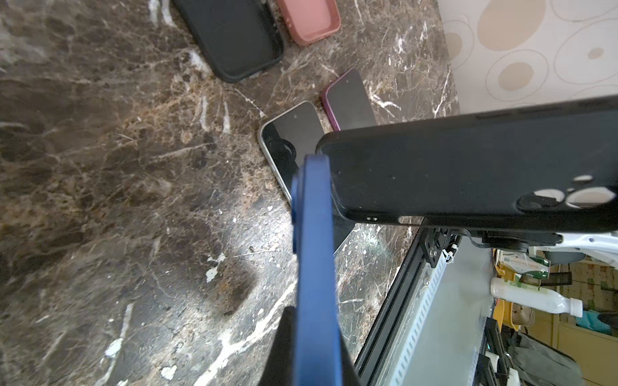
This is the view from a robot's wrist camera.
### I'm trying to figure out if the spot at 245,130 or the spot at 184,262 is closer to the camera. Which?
Closer: the spot at 184,262

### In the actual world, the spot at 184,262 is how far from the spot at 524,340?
About 3035 millimeters.

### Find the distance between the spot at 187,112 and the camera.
The camera is 160 millimeters from the spot at 187,112.

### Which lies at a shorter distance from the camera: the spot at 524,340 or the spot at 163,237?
Going with the spot at 163,237.

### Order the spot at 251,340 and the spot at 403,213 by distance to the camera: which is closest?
The spot at 403,213, it seems.

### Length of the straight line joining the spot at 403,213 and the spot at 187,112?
They're about 167 millimeters apart.

